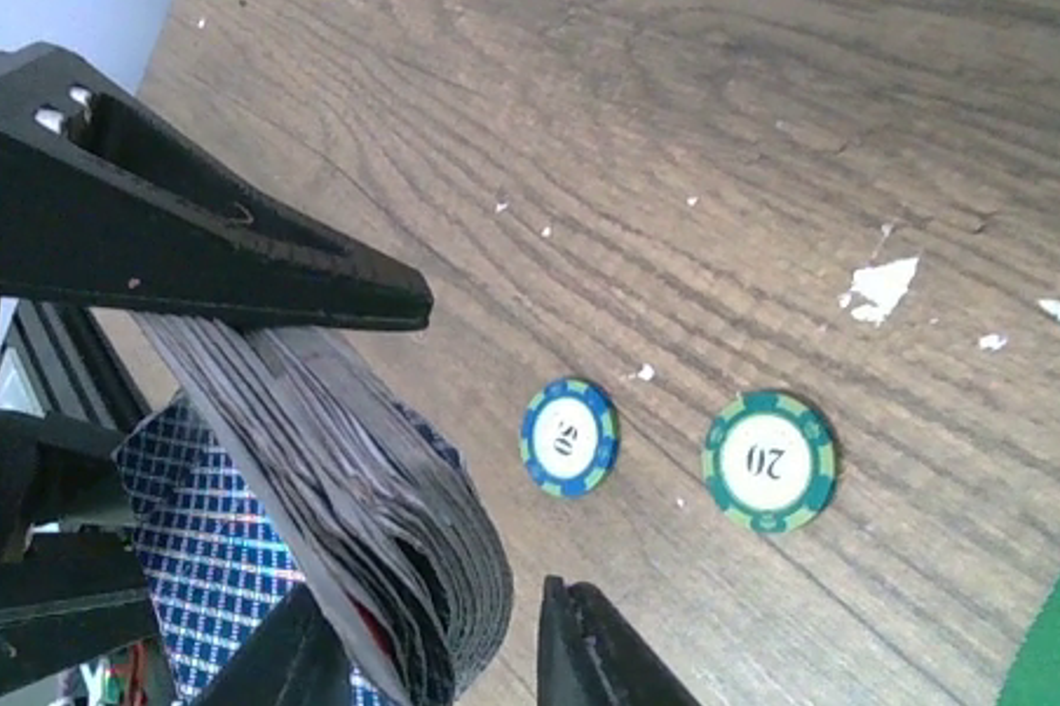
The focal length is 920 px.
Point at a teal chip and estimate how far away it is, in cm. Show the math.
Location: (768, 458)
Edge pixels: (721, 411), (820, 511)
Apparent size = sqrt((820 - 721)**2 + (511 - 411)**2) = 141 px
Actual size ~ 3.9 cm
Depth = focal length * actual size / apparent size = 920 * 3.9 / 141 = 25.4 cm
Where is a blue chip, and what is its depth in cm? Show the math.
Location: (571, 435)
Edge pixels: (569, 378), (569, 498)
Apparent size = 498 - 378 = 120 px
Actual size ~ 4.0 cm
Depth = focal length * actual size / apparent size = 920 * 4.0 / 120 = 30.7 cm
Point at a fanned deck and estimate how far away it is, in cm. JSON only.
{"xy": [388, 493], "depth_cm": 10.5}
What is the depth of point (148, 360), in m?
0.547
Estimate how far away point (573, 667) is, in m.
0.078
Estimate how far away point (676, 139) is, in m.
0.302
